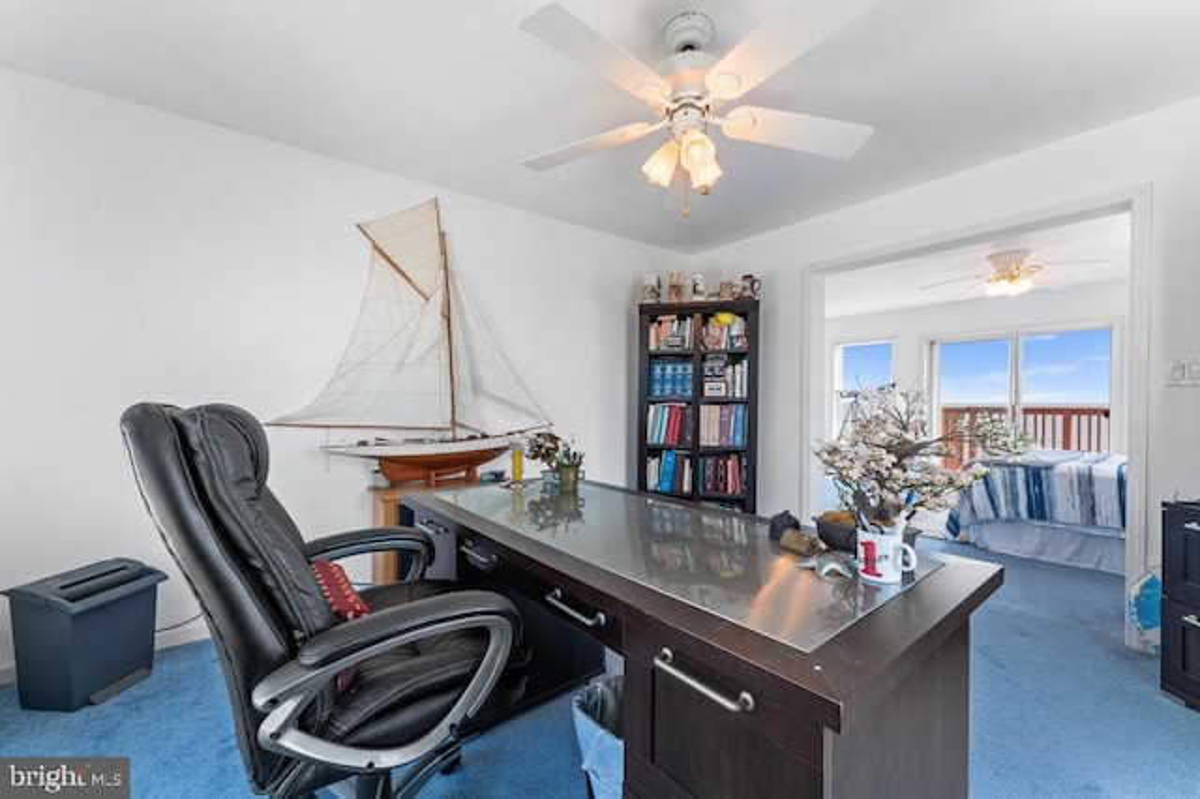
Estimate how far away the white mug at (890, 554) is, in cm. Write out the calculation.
Opposite edges: (856, 560), (917, 560)
Actual span ≈ 12.6 cm
Span in pixels = 917 − 856 = 61 px
Focal length ≈ 490 px
Distance from the camera = focal length × actual span / span in pixels = 490 × 12.6 / 61 = 101.2 cm
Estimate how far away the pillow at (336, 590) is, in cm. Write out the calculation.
Opposite edges: (319, 559), (357, 619)
Actual span ≈ 17.6 cm
Span in pixels = √((357 − 319)² + (619 − 559)²) = 71 px
Distance from the camera = focal length × actual span / span in pixels = 490 × 17.6 / 71 = 121.5 cm
